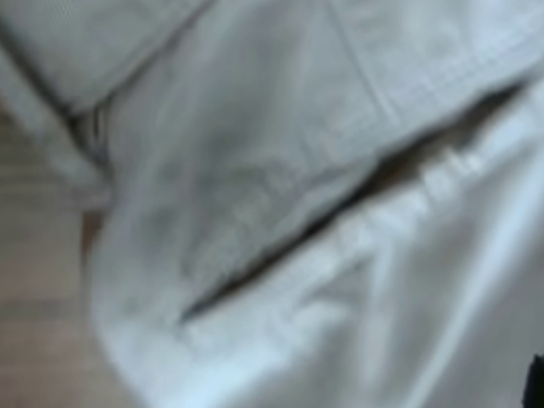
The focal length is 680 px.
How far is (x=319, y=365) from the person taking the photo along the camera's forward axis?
0.189 metres

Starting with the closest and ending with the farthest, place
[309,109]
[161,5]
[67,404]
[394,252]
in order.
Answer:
1. [161,5]
2. [309,109]
3. [394,252]
4. [67,404]

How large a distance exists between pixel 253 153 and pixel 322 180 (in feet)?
0.064

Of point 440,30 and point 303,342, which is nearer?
point 440,30

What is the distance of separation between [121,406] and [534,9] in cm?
16.5

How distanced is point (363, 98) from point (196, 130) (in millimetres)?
40

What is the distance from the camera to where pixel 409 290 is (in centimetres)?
18.7

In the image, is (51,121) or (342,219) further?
(342,219)

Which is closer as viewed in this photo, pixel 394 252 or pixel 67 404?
pixel 394 252

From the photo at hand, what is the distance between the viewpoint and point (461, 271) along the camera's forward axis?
0.186m

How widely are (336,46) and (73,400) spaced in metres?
0.135

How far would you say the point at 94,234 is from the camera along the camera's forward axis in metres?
0.172

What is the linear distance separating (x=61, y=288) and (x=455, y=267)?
10.6 centimetres

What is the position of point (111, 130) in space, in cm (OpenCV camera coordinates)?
(-3.7, -1.7, 15.3)

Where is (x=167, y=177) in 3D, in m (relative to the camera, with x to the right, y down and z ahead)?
(-0.025, -0.006, 0.163)

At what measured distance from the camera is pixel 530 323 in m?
0.195

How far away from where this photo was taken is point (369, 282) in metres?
0.185

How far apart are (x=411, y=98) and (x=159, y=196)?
0.065 meters

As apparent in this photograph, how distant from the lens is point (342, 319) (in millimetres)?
186

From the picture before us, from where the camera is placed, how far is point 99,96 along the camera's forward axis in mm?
147

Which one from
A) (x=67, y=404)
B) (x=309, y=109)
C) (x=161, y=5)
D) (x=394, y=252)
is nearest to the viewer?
(x=161, y=5)

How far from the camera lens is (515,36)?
0.528 ft

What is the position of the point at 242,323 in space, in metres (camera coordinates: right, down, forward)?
(-0.008, 0.031, 0.182)
